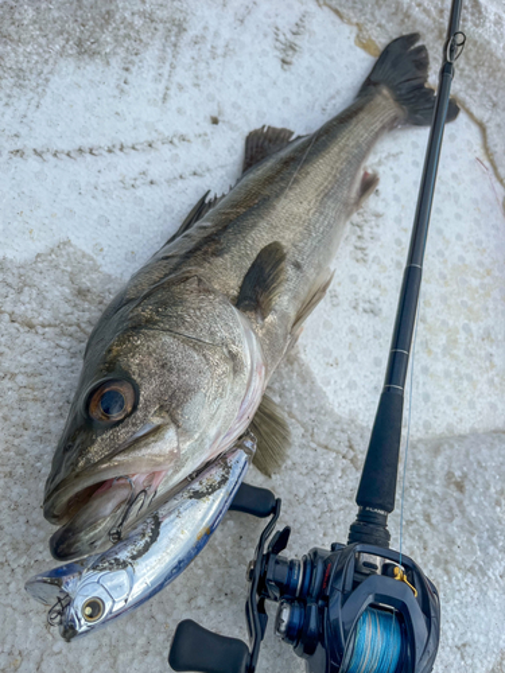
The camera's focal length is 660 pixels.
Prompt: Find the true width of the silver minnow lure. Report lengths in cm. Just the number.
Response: 3.1

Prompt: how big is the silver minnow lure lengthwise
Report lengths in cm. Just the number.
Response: 13.0

